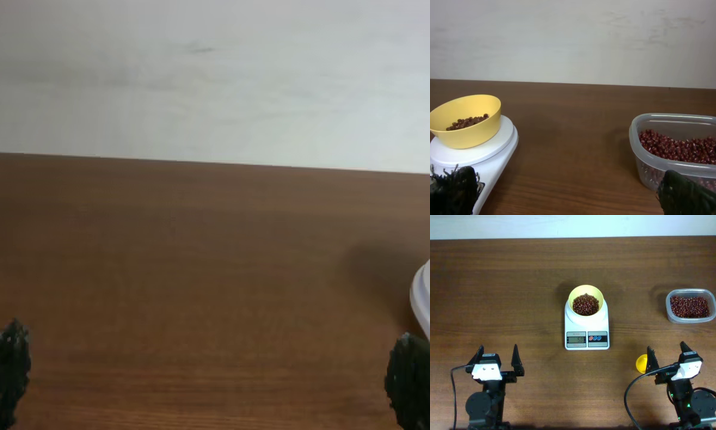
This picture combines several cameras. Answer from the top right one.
The forward offset of the tub @ (694, 153) from the gripper's fingertips along the gripper's pointing direction is 16.9 centimetres.
The side of the gripper that the bowl @ (464, 121) is on is the left.
To bring the tool in line with the tub @ (694, 153), nudge it right.
